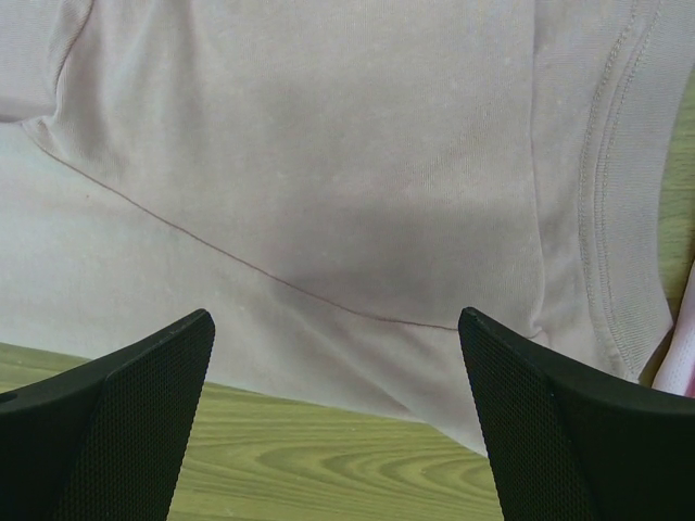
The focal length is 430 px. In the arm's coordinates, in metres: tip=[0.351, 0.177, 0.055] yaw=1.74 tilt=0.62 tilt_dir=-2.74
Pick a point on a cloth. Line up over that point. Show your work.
Cloth: at (331, 174)
Going straight down, the gripper lands at: (350, 283)
Offset right in the image ≈ -0.007 m
Offset up in the image ≈ 0.047 m
Image right, in the arm's axes = (cos(yaw), sin(yaw)) = (cos(1.74), sin(1.74)) = (-0.168, 0.986)
Image up, in the arm's axes = (-sin(yaw), cos(yaw)) = (-0.986, -0.168)
Move = offset right · image right + offset up · image up = -0.007 · (-0.168, 0.986) + 0.047 · (-0.986, -0.168) = (-0.045, -0.015) m
Goal = tip + move = (0.351, 0.177) + (-0.045, -0.015) = (0.306, 0.162) m
Distance to move = √((-0.045)² + (-0.015)²) = 0.047 m
Lined up before the move (within 0.02 m)? 0.047 ≥ 0.02, so no
